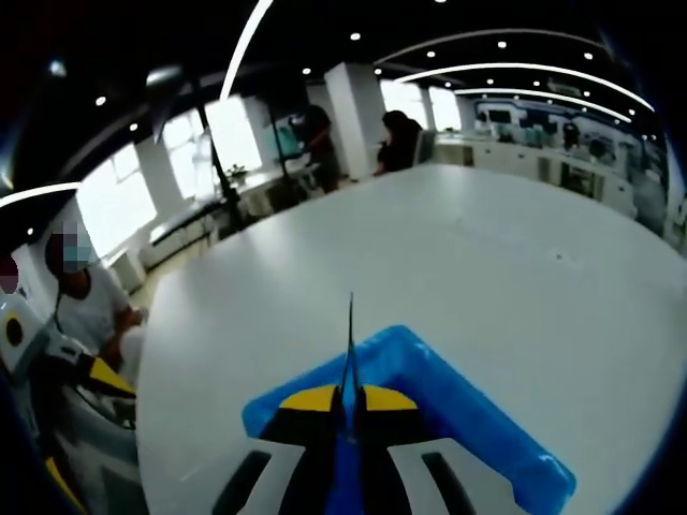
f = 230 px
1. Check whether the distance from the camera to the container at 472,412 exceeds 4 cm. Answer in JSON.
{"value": true}
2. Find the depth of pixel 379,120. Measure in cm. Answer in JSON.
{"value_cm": 325.3}
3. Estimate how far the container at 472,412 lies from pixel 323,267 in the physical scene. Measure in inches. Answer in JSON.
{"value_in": 11.2}
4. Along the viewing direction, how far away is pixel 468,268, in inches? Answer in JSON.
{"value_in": 10.6}
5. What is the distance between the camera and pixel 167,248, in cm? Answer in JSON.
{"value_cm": 308.3}
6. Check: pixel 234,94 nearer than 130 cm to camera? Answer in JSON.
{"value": false}
